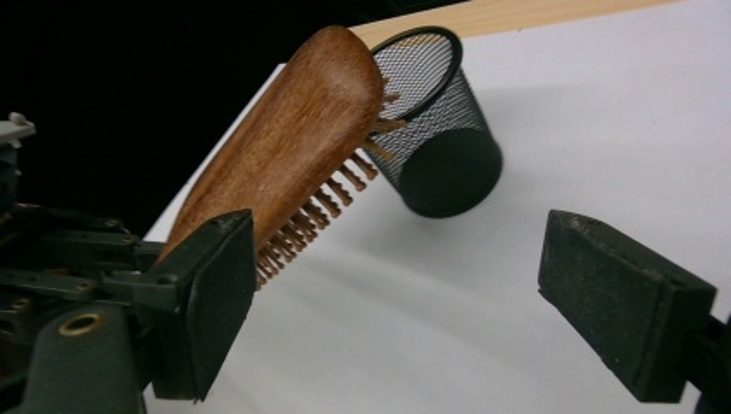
Which one is farther, camera-wise: the point at (406,344) or the point at (221,309)? the point at (406,344)
Roughly how much farther back than the point at (528,366) is the point at (383,26), in m? No need to be exact. 0.35 m
Estimate how far from the lens the point at (26,313) is. Report lengths in m. No need to be exact. 0.16 m
Tell me the distance between the camera and the point at (485,126). Report lengths in m. No need to be exact. 0.25 m
In this image, is the point at (242,78) over 1 m away from the camera? Return a boolean. true
How far apart, point to point, are the point at (528,366) and the point at (26,313), in m? No need to be exact. 0.24 m
